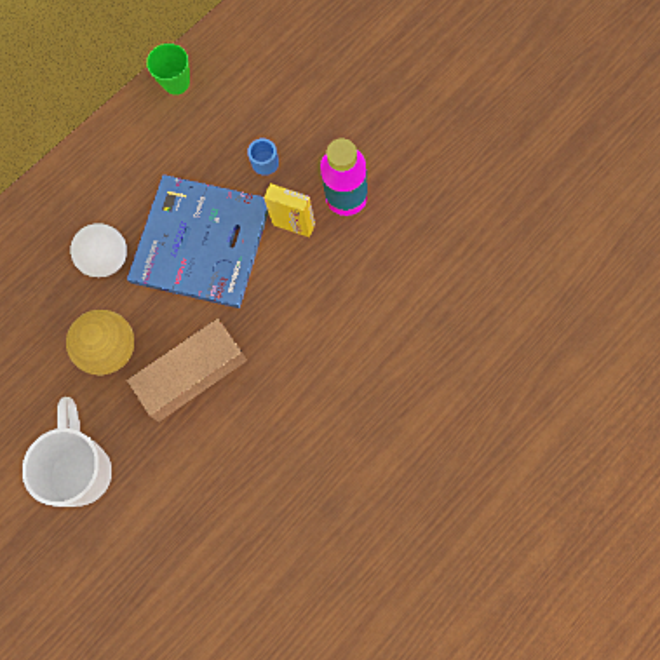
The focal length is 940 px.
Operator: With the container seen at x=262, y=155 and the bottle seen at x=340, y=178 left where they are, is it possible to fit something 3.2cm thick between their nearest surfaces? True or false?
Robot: True.
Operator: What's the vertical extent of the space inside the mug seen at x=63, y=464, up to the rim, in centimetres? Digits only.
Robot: 5.9
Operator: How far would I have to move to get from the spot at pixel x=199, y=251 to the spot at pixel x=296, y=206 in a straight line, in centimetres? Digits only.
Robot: 13.0
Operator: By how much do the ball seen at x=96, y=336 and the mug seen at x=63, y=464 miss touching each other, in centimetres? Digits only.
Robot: 2.9
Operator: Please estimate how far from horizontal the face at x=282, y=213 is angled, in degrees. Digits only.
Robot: 89
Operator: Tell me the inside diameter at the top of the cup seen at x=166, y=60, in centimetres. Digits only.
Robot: 4.4
